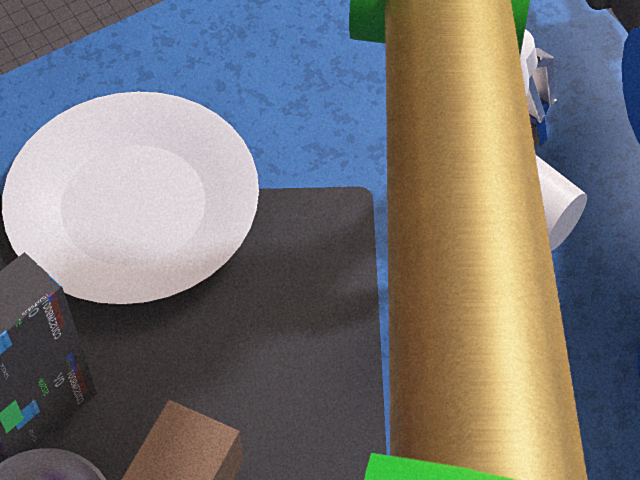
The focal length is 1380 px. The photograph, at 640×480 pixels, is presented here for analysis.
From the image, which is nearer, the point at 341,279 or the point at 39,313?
the point at 39,313

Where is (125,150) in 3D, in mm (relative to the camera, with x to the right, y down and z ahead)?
(-168, -77, 1190)

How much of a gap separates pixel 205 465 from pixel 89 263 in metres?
0.231

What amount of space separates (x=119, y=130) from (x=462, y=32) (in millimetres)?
600

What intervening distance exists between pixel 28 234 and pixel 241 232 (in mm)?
175

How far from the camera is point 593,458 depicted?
1.040 metres

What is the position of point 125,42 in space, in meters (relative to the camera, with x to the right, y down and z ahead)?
(-0.178, -0.180, 1.261)

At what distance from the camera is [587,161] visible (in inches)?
46.71

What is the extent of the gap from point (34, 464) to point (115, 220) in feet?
0.755

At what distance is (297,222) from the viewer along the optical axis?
1155 millimetres

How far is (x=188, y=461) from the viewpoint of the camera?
0.980m

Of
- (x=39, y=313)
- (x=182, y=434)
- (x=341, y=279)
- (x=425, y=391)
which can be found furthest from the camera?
(x=341, y=279)

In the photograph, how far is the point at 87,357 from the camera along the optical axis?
1.088m

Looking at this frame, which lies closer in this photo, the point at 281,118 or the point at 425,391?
the point at 425,391

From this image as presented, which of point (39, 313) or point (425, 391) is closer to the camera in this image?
point (425, 391)

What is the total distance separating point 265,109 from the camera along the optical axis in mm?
1219

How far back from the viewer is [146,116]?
47.17 inches

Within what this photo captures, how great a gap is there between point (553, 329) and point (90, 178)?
0.735 meters

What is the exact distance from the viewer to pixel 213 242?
1.130 metres

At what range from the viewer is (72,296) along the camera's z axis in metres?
1.118

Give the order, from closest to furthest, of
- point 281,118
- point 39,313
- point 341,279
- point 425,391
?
point 425,391 → point 39,313 → point 341,279 → point 281,118

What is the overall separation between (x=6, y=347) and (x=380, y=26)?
356mm

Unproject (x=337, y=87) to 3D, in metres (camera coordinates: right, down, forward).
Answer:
(0.016, -0.136, 1.231)
